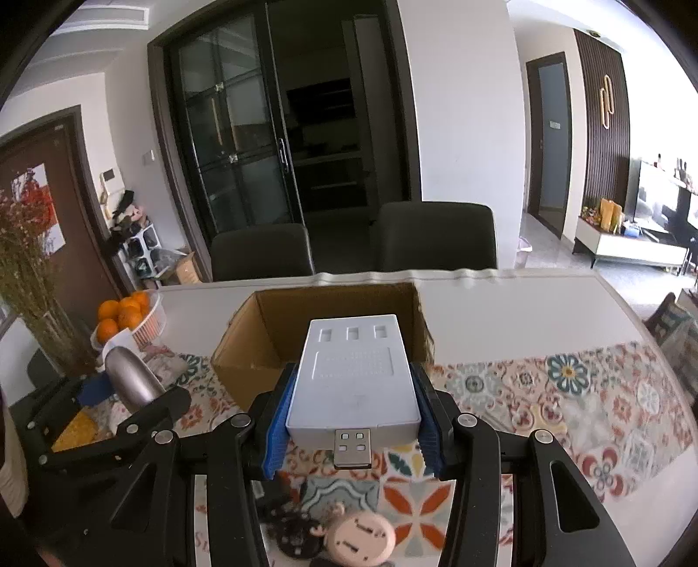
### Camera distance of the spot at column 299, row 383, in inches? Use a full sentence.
The camera is separated from the spot at column 299, row 383 by 3.9 in.

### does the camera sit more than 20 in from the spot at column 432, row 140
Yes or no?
yes

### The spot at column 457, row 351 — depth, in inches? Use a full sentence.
Judging by eye, the spot at column 457, row 351 is 17.0 in from the camera.

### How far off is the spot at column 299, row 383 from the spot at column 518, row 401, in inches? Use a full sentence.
From the spot at column 518, row 401 to the spot at column 299, row 383 it is 14.7 in.

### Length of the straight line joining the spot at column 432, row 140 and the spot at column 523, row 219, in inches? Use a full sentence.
Measured in 3D, the distance from the spot at column 432, row 140 to the spot at column 523, row 219 is 95.0 in.

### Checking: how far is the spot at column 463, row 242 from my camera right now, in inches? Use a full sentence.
Measured from the camera, the spot at column 463, row 242 is 29.6 in away.

